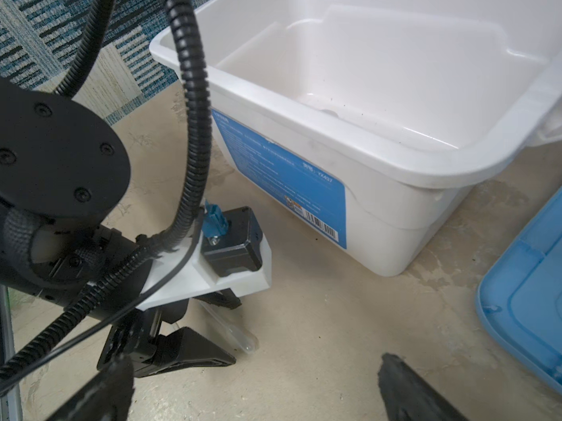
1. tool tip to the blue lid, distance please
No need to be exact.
11 inches
